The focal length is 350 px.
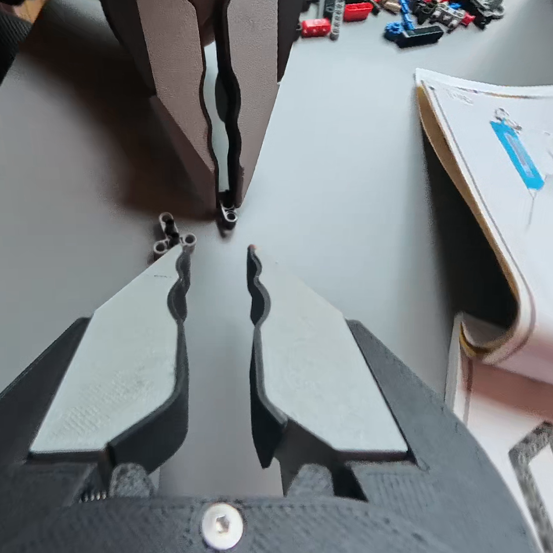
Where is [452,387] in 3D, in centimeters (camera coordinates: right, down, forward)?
(8.3, 5.4, 18.9)

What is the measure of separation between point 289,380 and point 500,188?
199 mm

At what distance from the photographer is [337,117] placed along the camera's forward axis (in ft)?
0.838

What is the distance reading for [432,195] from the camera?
0.805 feet

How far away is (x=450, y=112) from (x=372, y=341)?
22.8 cm

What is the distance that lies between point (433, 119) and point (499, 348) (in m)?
0.175

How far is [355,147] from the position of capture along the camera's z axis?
247mm

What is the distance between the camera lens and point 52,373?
7.0cm

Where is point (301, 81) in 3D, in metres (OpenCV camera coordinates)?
(0.015, -0.141, 0.263)

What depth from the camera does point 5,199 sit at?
17.3cm

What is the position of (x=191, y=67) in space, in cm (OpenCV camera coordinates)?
(-4.0, -9.5, 15.8)

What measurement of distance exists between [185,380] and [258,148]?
14.1 centimetres

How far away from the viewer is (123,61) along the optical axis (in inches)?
9.14

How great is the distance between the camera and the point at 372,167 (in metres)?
0.244

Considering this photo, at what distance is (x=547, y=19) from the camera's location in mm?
362

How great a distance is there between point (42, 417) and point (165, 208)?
0.493ft

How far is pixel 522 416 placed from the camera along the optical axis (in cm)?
19.2
